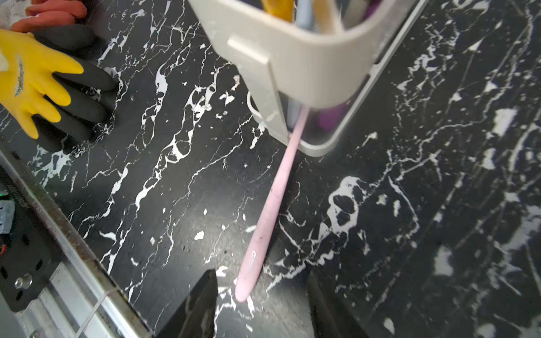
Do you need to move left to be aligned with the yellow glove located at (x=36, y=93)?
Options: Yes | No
Yes

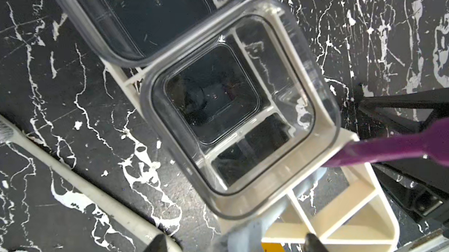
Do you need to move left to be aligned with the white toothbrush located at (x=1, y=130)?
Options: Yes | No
Yes

